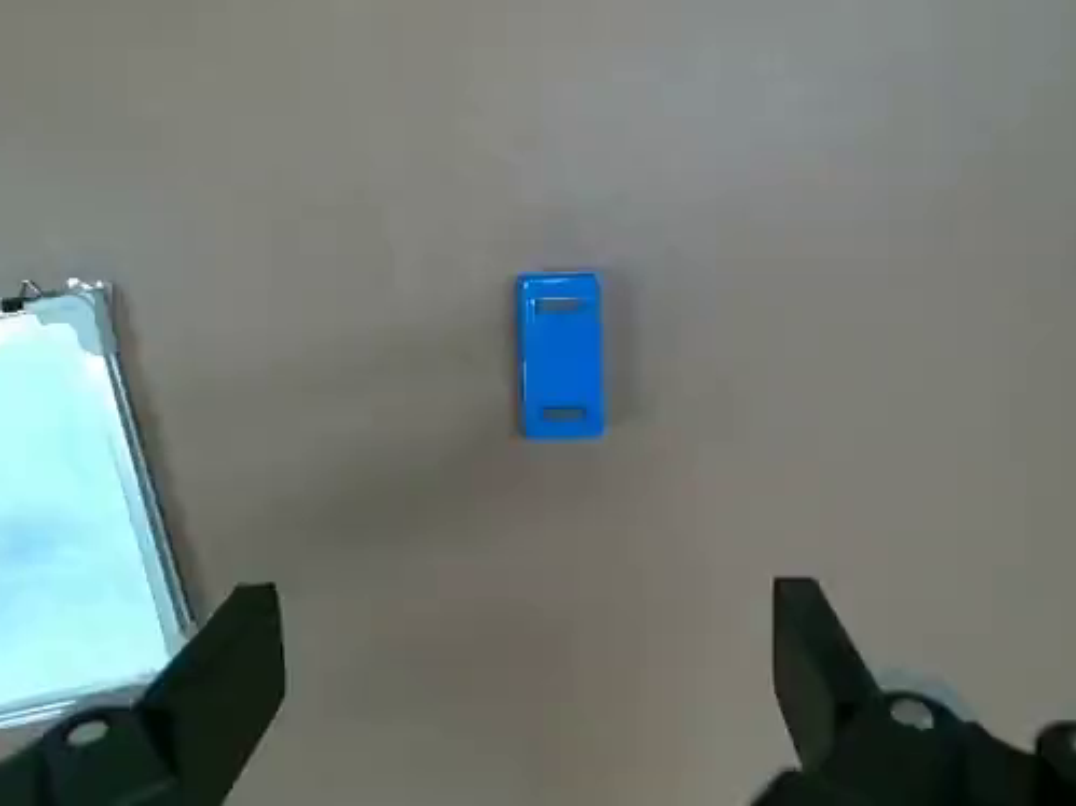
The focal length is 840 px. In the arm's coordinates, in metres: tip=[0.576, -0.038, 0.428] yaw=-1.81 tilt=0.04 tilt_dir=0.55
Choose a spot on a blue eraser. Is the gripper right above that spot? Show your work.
Blue eraser: at (557, 300)
Spot straight below the gripper: (586, 324)
Error right in the image ≈ -0.018 m
Error up in the image ≈ 0.015 m
Image right, in the arm's axes = (cos(yaw), sin(yaw)) = (cos(-1.81), sin(-1.81)) = (-0.237, -0.972)
Image up, in the arm's axes = (-sin(yaw), cos(yaw)) = (0.972, -0.237)
Move = error right × image right + error up × image up = -0.018 × (-0.237, -0.972) + 0.015 × (0.972, -0.237) = (0.019, 0.014) m
New position = tip + move = (0.576, -0.038) + (0.019, 0.014) = (0.595, -0.024) m
Length of the move = √(0.019² + 0.014²) = 0.024 m
Lined up (within 0.02 m)? 0.024 ≥ 0.02, so no
